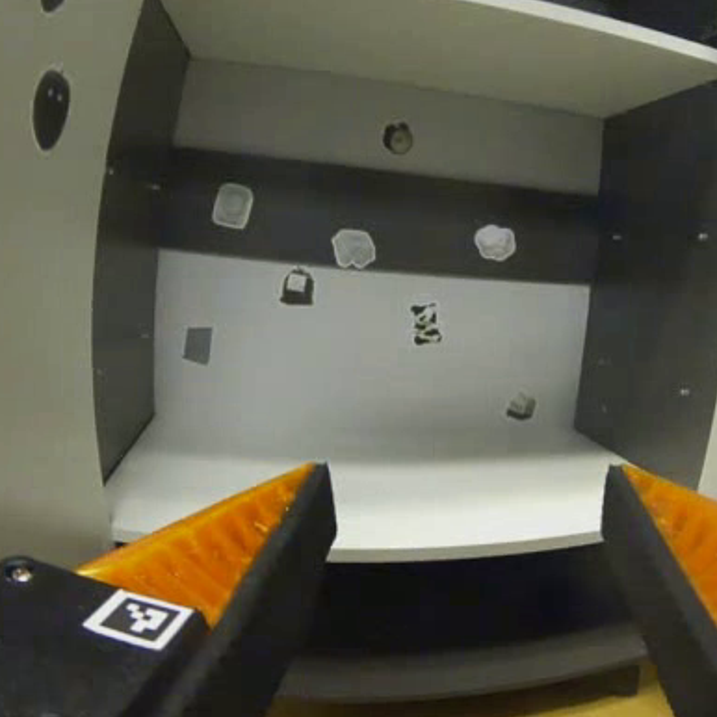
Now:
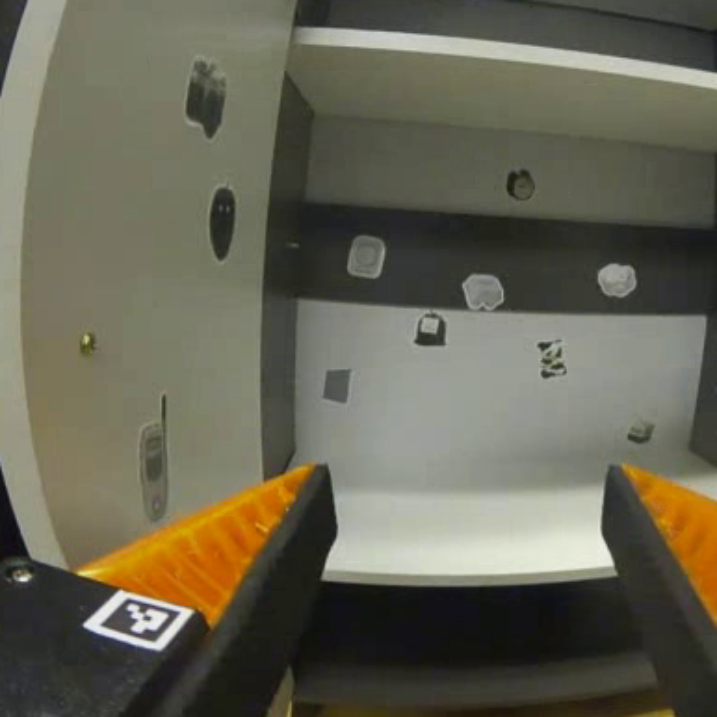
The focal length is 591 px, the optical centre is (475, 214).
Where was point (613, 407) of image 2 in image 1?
[491, 379]
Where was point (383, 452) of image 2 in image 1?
[244, 417]
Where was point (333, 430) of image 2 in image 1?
[192, 392]
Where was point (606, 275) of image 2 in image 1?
[484, 238]
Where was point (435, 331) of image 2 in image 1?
[302, 289]
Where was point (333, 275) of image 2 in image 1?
[197, 225]
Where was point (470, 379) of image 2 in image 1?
[339, 343]
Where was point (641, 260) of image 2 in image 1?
[522, 224]
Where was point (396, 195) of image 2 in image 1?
[268, 144]
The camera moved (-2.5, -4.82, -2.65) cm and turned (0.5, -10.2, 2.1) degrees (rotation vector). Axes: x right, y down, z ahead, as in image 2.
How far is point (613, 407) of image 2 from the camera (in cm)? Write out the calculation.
Same point in image 1: (491, 379)
Lens distortion: too large to triangulate
Depth by eye ≈ 64.5 cm
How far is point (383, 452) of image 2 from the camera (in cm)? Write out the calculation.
Same point in image 1: (244, 417)
Lens distortion: too large to triangulate
Depth by eye ≈ 61.4 cm
